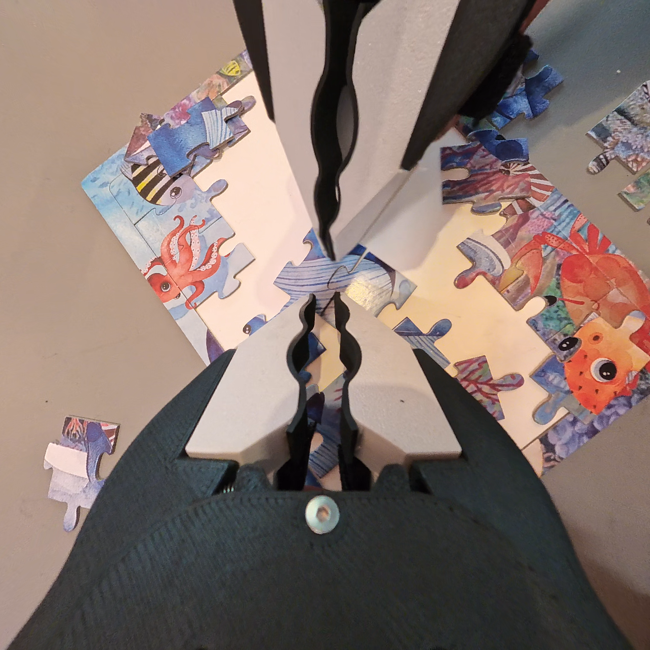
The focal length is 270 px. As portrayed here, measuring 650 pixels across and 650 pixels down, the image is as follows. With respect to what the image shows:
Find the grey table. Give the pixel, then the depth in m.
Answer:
[70,316], 0.170 m

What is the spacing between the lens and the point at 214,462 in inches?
2.43

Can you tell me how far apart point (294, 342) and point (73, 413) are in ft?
0.533

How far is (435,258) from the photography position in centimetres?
15.4

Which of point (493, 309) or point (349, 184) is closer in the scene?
point (349, 184)

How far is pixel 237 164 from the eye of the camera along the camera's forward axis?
6.74 inches

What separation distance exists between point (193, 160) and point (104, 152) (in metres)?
0.064

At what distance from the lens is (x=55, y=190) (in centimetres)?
18.0

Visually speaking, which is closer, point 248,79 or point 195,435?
point 195,435

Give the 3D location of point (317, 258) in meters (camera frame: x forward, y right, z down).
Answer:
(0.160, -0.004, -0.039)

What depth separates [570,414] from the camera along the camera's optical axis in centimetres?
14.0

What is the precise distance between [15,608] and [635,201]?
1.349 feet

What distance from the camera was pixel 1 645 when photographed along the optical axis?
15.2cm

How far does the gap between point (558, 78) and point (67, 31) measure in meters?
0.324

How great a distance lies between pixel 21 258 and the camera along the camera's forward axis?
0.177 metres

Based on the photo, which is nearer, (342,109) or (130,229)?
(342,109)

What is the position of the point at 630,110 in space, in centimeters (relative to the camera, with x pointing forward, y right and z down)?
(15.2, 17.0, -12.0)

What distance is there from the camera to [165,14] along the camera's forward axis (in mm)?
186
